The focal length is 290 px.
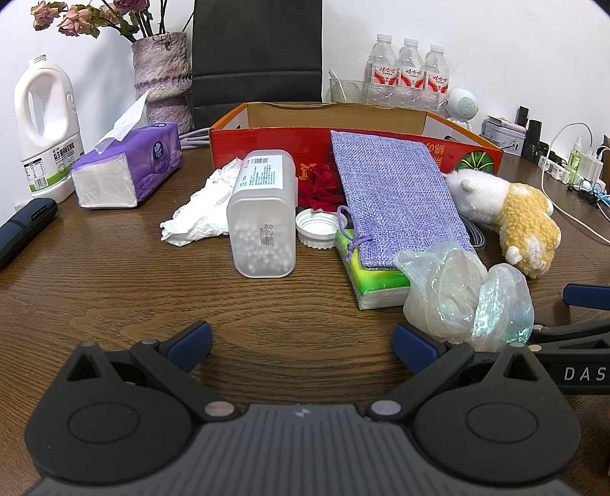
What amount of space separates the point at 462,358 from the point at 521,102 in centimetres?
83.7

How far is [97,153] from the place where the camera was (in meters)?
0.239

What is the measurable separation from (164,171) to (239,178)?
0.204 m

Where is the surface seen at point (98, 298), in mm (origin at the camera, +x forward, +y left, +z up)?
(170, 153, -32)

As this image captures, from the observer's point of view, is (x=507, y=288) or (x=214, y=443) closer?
(x=214, y=443)

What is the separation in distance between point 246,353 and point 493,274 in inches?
5.23

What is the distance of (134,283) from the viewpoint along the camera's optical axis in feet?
0.605

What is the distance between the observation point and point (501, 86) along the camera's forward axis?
51.0cm

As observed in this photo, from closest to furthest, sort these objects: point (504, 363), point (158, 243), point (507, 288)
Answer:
1. point (504, 363)
2. point (507, 288)
3. point (158, 243)

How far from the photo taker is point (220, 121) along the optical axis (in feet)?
0.900

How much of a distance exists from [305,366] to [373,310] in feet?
0.184

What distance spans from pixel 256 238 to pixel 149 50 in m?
0.524

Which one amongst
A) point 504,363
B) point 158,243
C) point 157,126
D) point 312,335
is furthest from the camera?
point 157,126

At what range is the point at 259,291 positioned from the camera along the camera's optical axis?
182mm

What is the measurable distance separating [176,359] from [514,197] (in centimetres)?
27.7

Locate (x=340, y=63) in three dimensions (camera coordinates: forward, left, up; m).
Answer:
(0.526, -0.080, 0.423)

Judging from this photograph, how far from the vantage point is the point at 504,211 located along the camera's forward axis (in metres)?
0.205

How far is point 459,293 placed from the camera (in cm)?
11.4

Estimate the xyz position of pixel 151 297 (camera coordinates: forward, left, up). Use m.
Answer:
(0.174, 0.105, -0.029)

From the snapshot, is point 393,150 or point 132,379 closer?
point 132,379

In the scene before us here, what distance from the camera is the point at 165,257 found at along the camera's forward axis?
208mm

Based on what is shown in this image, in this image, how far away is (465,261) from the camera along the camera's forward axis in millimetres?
121

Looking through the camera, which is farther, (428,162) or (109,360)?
(428,162)
